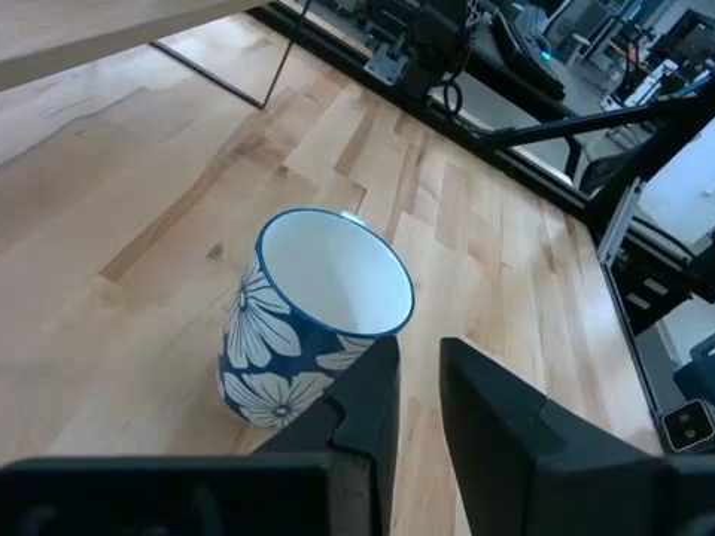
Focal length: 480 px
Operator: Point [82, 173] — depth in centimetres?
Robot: Roughly 31.0 cm.
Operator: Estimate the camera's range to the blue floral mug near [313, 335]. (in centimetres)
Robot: Roughly 21.2 cm.
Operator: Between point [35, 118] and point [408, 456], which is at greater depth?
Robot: Point [35, 118].
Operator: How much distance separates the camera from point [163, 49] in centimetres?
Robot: Roughly 50.7 cm.
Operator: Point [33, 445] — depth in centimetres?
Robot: Roughly 20.7 cm.
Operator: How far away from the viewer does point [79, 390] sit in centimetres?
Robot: Roughly 22.8 cm.
